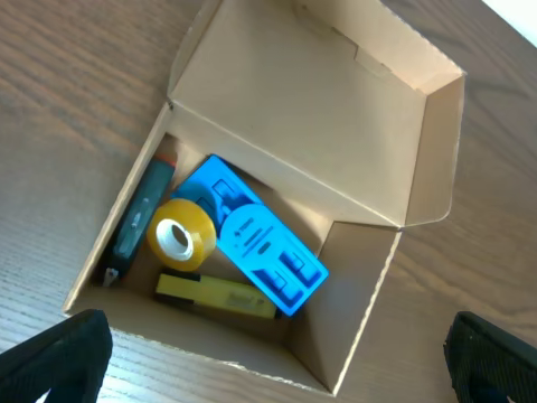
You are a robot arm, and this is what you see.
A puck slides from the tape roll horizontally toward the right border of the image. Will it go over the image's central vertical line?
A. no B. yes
B. yes
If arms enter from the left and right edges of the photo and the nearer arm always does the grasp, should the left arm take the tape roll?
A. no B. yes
B. yes
